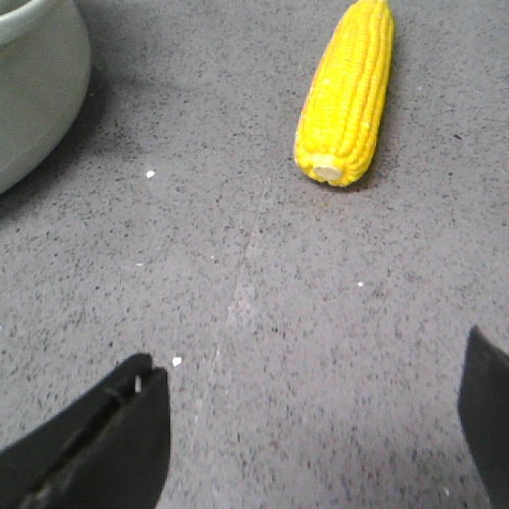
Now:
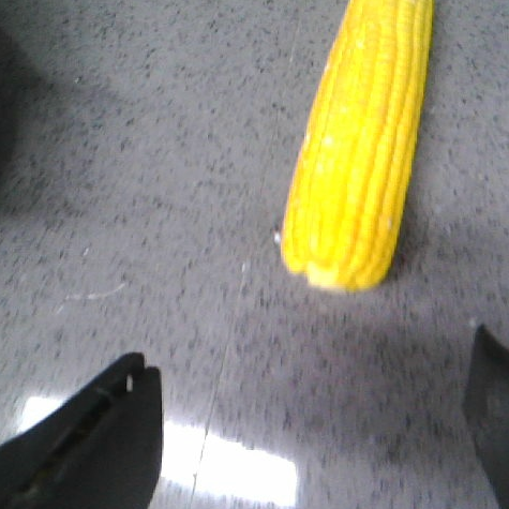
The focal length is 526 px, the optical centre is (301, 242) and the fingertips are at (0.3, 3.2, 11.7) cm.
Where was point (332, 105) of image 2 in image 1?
[328, 65]
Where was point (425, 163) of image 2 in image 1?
[394, 121]
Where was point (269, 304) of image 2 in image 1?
[284, 203]
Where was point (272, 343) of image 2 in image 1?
[286, 226]
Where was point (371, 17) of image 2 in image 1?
[352, 22]
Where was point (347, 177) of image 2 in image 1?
[339, 97]
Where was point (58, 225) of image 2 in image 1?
[132, 159]
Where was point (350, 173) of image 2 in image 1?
[341, 95]
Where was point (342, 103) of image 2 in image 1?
[334, 62]
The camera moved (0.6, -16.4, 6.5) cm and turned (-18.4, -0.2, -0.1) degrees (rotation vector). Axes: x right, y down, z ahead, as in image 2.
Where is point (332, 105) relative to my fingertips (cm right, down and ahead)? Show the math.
In image 1: (328, 65)
Lens distortion: small
Without the rotation = (328, 65) rotated by (18.4, 0.2, 0.1) degrees = (336, -154)
Disparity in y = -154 − 105 = -259 px
Pixels from centre = -154 − 242 = -396 px
Depth = (focal length × move down − pixels from centre × move ahead) / disparity = (526 × (-16.4) − (-396) × 6.5) / (-259) = (-8626.4 − (-2574)) / (-259) = -6052.4 / (-259) = 23.4 cm
Right of the camera = (x − centre x) × depth / focal length = (332 − 301) × 23.4 / 526 = 1.4 cm
Down from the camera = (y − centre y) × depth / focal length = (105 − 242) × 23.4 / 526 = -6.1 cm
Offset = (right, down, depth) − fingertips = (1.4, -6.1, 23.4) − (0.3, 3.2, 11.7) = (1.1, -9.3, 11.7) cm
Would the fingertips close on that exact spot? no
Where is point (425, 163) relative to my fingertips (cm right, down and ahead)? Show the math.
In image 1: (394, 121)
Lens distortion: small
Without the rotation = (394, 121) rotated by (18.4, 0.2, 0.1) degrees = (410, -78)
Disparity in y = -78 − 163 = -241 px
Pixels from centre = -78 − 242 = -320 px
Depth = (focal length × move down − pixels from centre × move ahead) / disparity = (526 × (-16.4) − (-320) × 6.5) / (-241) = (-8626.4 − (-2080)) / (-241) = -6546.4 / (-241) = 27.2 cm
Right of the camera = (x − centre x) × depth / focal length = (425 − 301) × 27.2 / 526 = 6.4 cm
Down from the camera = (y − centre y) × depth / focal length = (163 − 242) × 27.2 / 526 = -4.1 cm
Offset = (right, down, depth) − fingertips = (6.4, -4.1, 27.2) − (0.3, 3.2, 11.7) = (6.1, -7.3, 15.5) cm
Would the fingertips close on that exact spot? no
